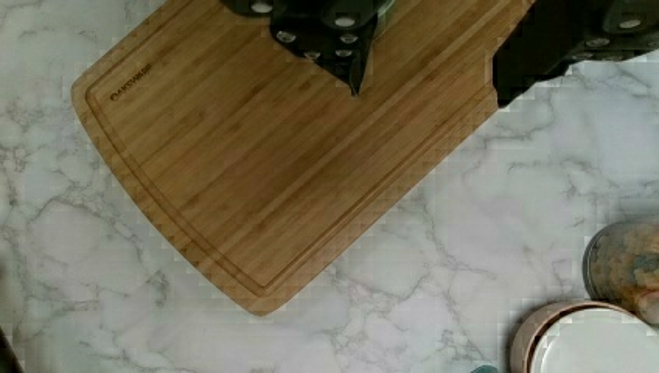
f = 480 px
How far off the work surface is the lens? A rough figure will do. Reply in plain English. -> The lens's height over the work surface is 0.45 m.
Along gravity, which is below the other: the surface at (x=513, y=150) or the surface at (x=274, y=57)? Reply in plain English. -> Of the surface at (x=513, y=150) and the surface at (x=274, y=57), the surface at (x=513, y=150) is lower.
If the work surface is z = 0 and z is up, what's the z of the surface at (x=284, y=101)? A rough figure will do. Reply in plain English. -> Relative to the work surface, the height of the surface at (x=284, y=101) is 0.02 m.
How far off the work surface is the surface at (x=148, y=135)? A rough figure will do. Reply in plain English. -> Relative to the work surface, the height of the surface at (x=148, y=135) is 0.02 m.
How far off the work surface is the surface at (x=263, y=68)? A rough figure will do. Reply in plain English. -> The surface at (x=263, y=68) is 0.02 m above the work surface.
